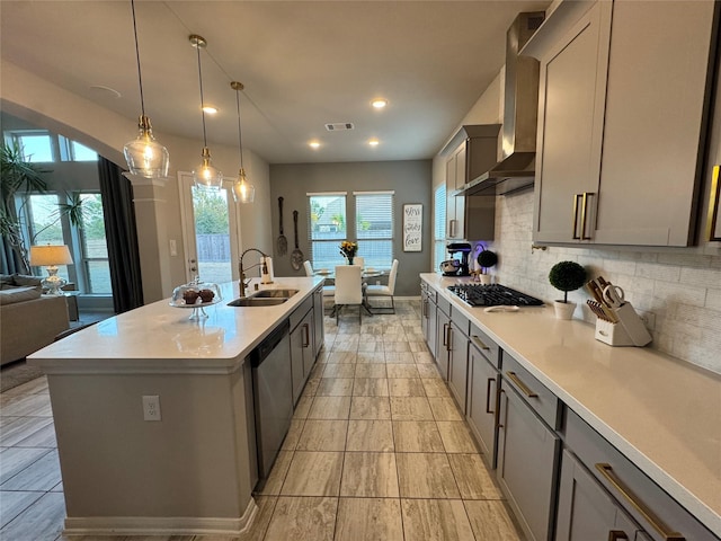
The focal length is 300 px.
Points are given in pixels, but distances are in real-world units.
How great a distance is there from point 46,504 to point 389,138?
496 centimetres

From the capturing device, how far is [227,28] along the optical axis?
7.06ft

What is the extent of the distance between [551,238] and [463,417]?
1525 millimetres

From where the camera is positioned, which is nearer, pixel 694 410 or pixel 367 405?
pixel 694 410

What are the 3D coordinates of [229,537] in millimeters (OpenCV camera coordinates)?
(-634, 1288, 1451)

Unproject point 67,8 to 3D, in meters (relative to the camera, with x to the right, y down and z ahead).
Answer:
(-1.90, -1.70, 1.95)

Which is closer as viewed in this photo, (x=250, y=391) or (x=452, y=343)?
(x=250, y=391)

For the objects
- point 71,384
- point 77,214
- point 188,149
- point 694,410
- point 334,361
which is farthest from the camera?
point 77,214

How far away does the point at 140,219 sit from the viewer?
4207 mm

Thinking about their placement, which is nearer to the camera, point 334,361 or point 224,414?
point 224,414

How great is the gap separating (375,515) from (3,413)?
10.4 feet

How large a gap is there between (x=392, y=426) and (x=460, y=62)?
3.06 meters

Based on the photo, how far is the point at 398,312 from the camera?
546cm

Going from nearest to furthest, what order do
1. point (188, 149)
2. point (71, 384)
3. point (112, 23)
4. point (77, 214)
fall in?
point (71, 384) → point (112, 23) → point (188, 149) → point (77, 214)

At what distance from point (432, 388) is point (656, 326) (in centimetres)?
183

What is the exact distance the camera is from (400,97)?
3.25 metres

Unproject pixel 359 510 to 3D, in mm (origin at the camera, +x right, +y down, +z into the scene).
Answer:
(-3, 1264, 1585)

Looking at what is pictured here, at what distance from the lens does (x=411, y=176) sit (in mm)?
6086

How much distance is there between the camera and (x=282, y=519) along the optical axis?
1538 mm

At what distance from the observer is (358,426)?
2.28 meters

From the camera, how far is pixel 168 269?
4430 millimetres

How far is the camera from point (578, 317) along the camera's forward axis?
5.96 feet

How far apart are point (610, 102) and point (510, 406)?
1.36 meters
